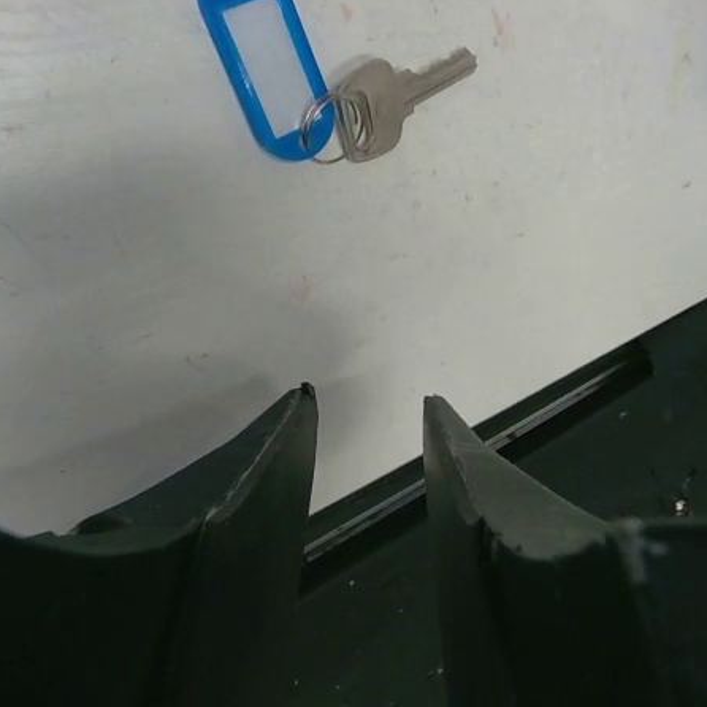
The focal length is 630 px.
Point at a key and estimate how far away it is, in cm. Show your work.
Location: (384, 92)
Edge pixels: (368, 61), (413, 108)
Size in the image = √((413 - 368)² + (108 - 61)²) = 65 px
True size ≈ 1.8 cm
Distance from the camera = focal length × true size / size in the image = 630 × 1.8 / 65 = 17.4 cm
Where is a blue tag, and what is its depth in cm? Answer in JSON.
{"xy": [254, 24], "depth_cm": 14.5}
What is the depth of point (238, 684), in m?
0.075
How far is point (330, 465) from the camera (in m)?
0.185
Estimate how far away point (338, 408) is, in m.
0.182
